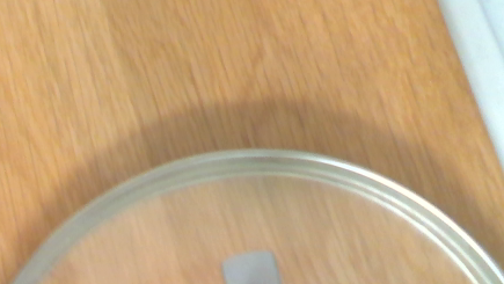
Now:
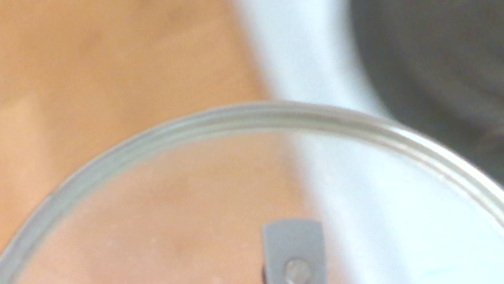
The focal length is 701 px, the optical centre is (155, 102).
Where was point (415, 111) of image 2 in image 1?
out of view
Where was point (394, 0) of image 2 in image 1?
out of view
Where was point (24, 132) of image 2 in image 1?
out of view
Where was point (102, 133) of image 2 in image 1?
[197, 2]
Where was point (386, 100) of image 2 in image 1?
out of view
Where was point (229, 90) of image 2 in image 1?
out of view
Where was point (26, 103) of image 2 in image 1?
out of view
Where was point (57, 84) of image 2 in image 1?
out of view
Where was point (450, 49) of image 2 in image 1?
out of view
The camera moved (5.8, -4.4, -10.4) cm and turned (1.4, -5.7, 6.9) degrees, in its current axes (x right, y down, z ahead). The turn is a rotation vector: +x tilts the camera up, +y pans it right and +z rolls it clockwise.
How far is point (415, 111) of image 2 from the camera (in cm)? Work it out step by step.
In image 1: out of view, so can't triangulate
Depth by eye ≈ 32.5 cm
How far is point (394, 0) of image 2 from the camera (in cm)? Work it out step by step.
In image 1: out of view, so can't triangulate
Depth by eye ≈ 33.7 cm
